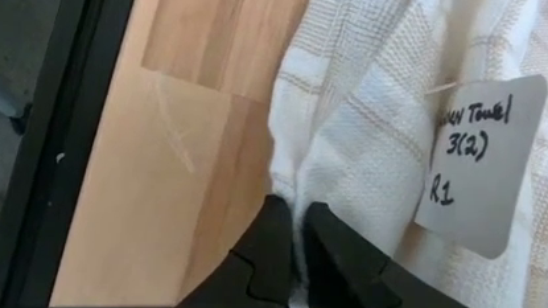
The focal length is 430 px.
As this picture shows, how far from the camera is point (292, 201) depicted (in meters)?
0.111

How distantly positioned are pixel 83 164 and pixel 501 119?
115 millimetres

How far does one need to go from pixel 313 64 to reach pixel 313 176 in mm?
34

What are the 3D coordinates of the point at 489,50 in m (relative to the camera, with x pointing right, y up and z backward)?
(0.058, 0.028, -0.116)

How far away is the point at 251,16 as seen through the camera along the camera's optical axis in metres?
0.136

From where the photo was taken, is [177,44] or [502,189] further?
[177,44]

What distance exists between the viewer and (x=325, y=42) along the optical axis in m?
0.126

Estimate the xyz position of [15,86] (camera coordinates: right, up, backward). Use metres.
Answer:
(-0.552, 0.144, -0.880)

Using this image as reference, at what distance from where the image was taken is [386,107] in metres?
0.119

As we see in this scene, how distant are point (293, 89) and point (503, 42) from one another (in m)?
0.058

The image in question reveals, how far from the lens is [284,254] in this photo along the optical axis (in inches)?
2.97

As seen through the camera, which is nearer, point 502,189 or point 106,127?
point 502,189

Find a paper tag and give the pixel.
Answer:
[478, 167]

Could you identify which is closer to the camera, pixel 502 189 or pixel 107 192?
pixel 502 189

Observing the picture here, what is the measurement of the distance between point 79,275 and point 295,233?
0.241 feet

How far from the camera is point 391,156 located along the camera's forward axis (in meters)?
0.118

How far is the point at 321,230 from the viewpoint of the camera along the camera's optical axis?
0.087 meters

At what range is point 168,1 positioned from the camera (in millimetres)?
130
